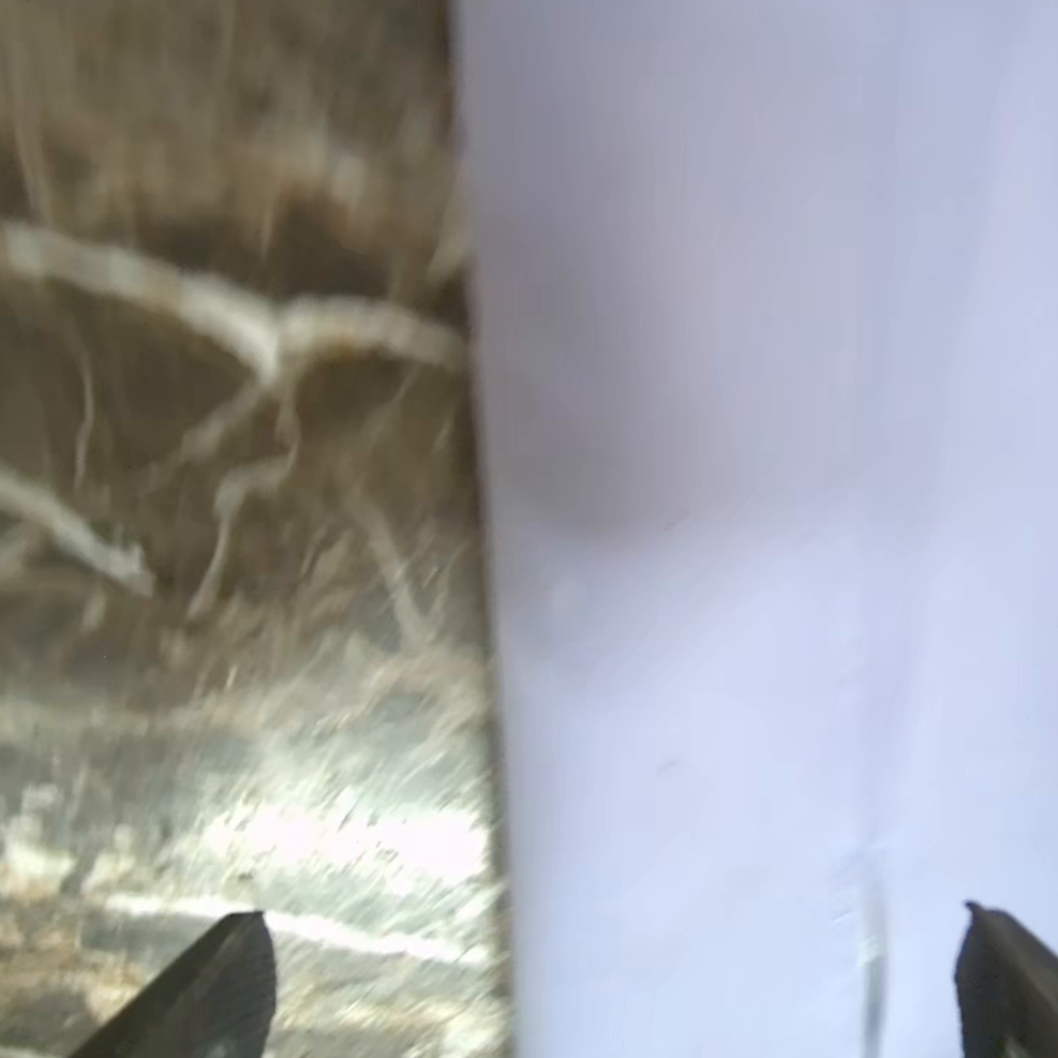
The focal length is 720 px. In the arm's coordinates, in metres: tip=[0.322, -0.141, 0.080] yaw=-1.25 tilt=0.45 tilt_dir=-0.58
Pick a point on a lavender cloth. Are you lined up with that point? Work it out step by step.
Lavender cloth: pixel (875, 152)
Spot straight below the gripper: (499, 728)
Gap right in the image ≈ 0.090 m
Gap up in the image ≈ 0.119 m
Image right, in the arm's axes = (cos(yaw), sin(yaw)) = (cos(-1.25), sin(-1.25)) = (0.315, -0.949)
Image up, in the arm's axes = (-sin(yaw), cos(yaw)) = (0.949, 0.315)
Move = gap right · image right + gap up · image up = 0.090 · (0.315, -0.949) + 0.119 · (0.949, 0.315) = (0.141, -0.048) m
New position = tip + move = (0.322, -0.141) + (0.141, -0.048) = (0.463, -0.189) m
Distance to move = √(0.141² + (-0.048)²) = 0.149 m
Lined up (within 0.02 m)? 0.149 ≥ 0.02, so no
